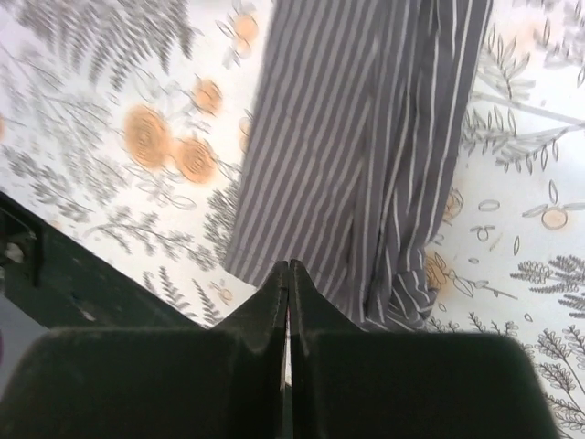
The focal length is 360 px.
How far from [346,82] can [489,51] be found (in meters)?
0.06

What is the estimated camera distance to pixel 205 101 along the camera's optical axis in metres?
0.21

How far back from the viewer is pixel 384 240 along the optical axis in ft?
0.52

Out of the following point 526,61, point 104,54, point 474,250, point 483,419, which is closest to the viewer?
point 483,419

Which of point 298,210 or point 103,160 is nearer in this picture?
point 298,210

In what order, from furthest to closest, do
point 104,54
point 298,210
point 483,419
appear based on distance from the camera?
point 104,54 > point 298,210 > point 483,419

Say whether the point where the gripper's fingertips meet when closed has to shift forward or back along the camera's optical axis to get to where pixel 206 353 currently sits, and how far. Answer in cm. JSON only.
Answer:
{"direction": "back", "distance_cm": 11.6}

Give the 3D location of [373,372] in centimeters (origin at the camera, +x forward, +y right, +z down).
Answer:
(3.2, 0.7, 1.3)

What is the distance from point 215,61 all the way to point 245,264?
0.394 feet

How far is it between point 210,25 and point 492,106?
0.488 ft

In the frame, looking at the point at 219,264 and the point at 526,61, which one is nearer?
the point at 526,61

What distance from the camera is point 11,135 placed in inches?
11.71

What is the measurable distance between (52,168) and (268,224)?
201mm

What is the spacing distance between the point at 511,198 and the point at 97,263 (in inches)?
11.75

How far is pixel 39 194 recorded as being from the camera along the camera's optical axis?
30.3cm

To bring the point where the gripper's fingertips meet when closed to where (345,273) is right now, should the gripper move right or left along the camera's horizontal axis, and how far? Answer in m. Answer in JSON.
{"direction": "right", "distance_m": 0.028}

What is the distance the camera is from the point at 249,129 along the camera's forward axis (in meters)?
0.20

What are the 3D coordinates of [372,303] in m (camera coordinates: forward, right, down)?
(0.164, 0.036, 0.036)

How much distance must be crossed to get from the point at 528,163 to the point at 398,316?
0.282ft

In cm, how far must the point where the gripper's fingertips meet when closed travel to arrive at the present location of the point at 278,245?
5.8

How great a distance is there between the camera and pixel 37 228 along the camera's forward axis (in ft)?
1.04

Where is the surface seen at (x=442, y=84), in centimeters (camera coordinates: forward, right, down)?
(14.1, 5.9, -5.5)

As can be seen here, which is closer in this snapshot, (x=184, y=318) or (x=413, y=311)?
(x=413, y=311)

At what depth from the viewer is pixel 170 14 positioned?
0.20 meters

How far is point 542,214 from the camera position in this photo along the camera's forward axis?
0.15 meters

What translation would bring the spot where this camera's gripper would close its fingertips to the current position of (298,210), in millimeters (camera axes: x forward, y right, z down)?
(44, 4, -26)

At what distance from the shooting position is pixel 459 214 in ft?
0.55
